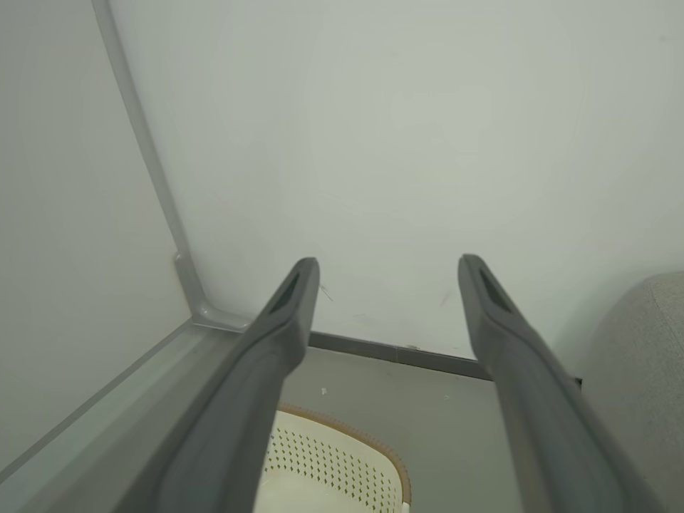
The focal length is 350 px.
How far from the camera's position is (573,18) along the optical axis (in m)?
0.366

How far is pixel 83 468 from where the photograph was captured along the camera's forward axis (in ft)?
2.109

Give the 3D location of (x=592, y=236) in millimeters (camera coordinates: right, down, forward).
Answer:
(352, -27, 468)

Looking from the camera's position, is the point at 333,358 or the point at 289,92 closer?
the point at 289,92

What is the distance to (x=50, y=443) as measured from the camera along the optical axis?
0.632 metres

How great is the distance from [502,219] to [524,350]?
0.489 m

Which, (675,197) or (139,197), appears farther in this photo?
(139,197)

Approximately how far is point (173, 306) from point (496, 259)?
68.7cm

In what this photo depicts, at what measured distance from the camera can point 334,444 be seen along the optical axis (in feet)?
1.631

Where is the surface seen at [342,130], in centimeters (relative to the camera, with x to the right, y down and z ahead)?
(0.1, -19.5, 55.2)

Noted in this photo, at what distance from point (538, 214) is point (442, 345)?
12.55 inches

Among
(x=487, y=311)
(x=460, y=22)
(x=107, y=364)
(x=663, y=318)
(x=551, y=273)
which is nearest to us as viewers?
(x=487, y=311)

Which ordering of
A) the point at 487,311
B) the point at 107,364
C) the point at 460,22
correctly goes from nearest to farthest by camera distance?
the point at 487,311
the point at 460,22
the point at 107,364

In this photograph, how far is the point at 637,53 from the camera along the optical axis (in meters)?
0.355

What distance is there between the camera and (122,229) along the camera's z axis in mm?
698

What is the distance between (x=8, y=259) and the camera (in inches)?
21.34

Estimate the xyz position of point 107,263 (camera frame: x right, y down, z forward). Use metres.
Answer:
(-0.432, 0.014, 0.678)

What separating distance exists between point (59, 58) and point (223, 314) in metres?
0.562

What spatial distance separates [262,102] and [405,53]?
0.248m

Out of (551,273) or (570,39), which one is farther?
(551,273)

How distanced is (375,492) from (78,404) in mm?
549

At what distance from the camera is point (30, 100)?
1.760ft

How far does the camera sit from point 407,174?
0.542 metres
